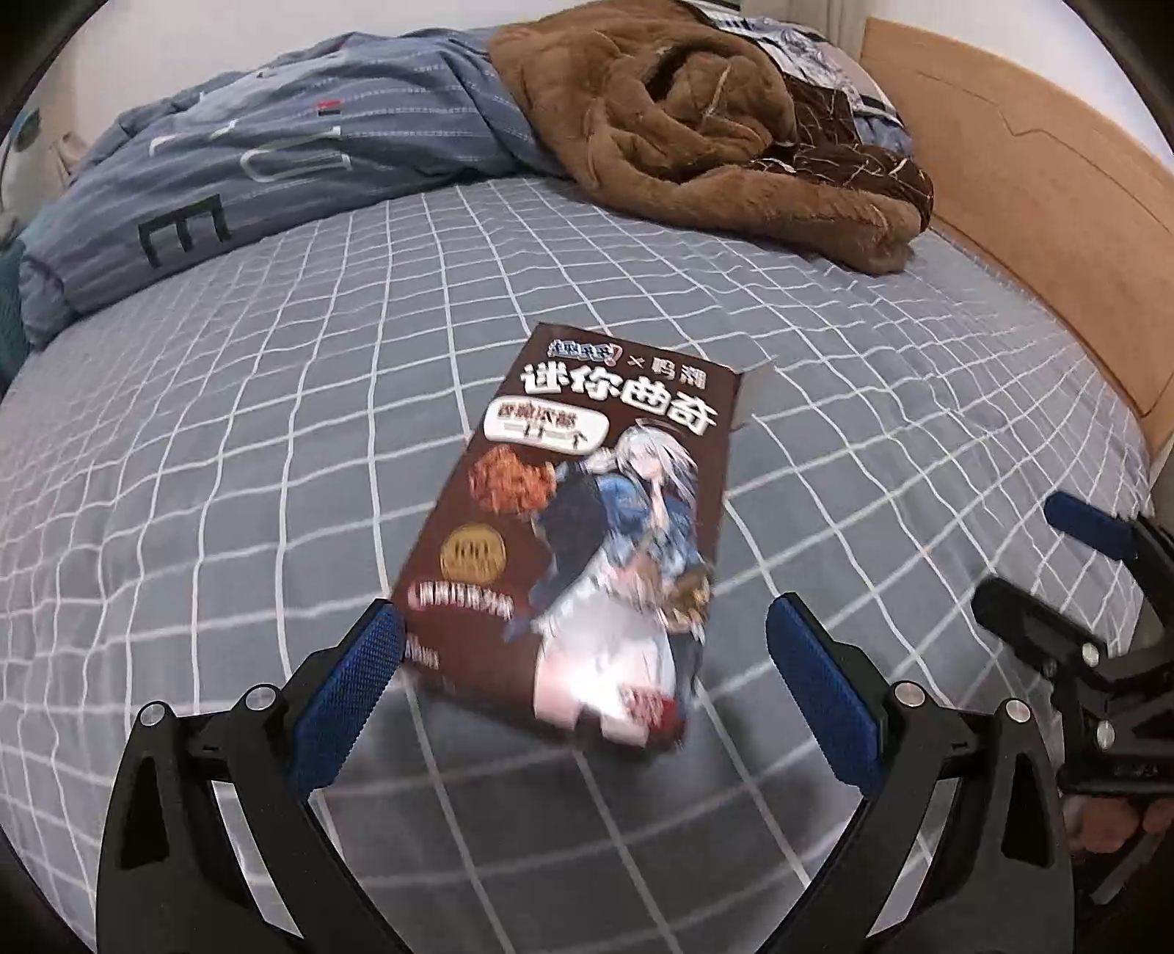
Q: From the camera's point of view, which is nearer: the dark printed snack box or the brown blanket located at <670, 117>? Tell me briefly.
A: Going with the dark printed snack box.
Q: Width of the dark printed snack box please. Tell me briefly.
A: 8.6 cm, roughly.
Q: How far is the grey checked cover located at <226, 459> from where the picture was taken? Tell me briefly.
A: About 19.6 cm from the camera.
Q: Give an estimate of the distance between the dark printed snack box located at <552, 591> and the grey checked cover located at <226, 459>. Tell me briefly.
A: Around 21.3 cm.
